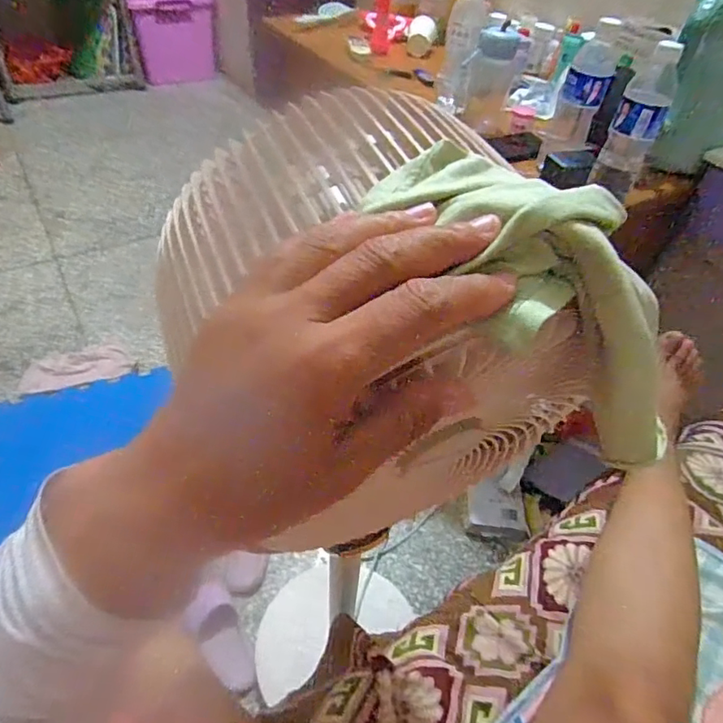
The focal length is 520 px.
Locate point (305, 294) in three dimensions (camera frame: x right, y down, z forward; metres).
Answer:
(-0.019, -0.023, 0.174)

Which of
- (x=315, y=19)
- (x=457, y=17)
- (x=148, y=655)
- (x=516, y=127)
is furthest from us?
(x=315, y=19)

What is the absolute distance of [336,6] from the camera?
130.1 cm

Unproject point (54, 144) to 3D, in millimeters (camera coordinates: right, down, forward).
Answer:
(-1016, -720, 1718)

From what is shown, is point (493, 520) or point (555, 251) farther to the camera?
point (493, 520)

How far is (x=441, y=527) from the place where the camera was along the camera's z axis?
1135 millimetres

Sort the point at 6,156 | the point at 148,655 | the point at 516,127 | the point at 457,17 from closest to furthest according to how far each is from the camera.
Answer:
the point at 148,655
the point at 516,127
the point at 457,17
the point at 6,156

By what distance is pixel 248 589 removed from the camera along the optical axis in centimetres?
102.4

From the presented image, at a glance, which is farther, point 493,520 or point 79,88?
point 79,88

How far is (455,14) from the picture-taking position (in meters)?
1.108

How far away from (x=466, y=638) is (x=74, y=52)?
102.25 inches

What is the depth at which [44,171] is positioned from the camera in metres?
1.793

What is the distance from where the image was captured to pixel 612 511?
661 mm

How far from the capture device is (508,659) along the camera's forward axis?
1.792 feet

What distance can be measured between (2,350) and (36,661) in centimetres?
146.1

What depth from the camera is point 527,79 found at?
1.042m

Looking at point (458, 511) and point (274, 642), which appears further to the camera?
point (458, 511)

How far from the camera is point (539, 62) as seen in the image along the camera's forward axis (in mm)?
1092

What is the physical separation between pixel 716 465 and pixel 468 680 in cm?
46.4

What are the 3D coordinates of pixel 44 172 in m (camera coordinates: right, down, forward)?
(-1.090, -0.649, 1.781)

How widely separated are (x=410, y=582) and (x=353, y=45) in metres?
1.126

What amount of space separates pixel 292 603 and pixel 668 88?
103.4 cm

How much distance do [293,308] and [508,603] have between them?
53.8 cm
